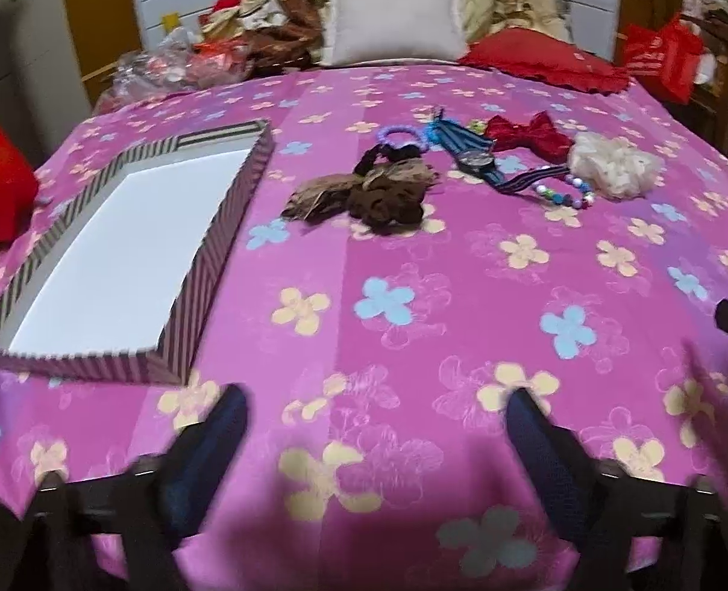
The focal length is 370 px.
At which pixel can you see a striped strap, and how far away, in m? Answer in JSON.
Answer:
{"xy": [473, 157], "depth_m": 0.341}

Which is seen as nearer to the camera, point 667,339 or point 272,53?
point 667,339

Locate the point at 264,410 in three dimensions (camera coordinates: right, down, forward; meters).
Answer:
(-0.053, 0.060, 0.183)

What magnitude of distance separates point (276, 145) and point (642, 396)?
0.439 meters

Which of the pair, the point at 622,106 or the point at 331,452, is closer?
the point at 331,452

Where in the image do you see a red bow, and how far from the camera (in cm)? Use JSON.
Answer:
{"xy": [529, 130], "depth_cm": 37.3}

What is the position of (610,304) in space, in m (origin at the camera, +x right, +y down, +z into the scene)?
(0.167, 0.006, 0.213)

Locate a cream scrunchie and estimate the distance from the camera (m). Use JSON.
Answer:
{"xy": [615, 162], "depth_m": 0.302}

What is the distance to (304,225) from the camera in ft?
0.961

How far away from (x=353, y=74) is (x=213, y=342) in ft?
2.199

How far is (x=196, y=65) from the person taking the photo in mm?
810

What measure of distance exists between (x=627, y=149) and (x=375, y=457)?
0.414 metres

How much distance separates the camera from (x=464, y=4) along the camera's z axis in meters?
0.874

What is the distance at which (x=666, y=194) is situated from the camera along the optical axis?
0.314m

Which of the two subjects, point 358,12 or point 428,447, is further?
point 358,12

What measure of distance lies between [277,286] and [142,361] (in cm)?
10.5

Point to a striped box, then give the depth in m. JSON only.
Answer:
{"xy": [109, 260], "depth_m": 0.285}

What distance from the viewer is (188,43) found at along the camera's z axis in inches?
32.75

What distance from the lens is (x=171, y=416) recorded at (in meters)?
0.181

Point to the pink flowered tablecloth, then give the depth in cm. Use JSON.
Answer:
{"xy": [441, 296], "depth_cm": 23.0}

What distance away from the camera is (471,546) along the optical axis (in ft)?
0.422

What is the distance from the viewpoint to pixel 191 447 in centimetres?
8.0
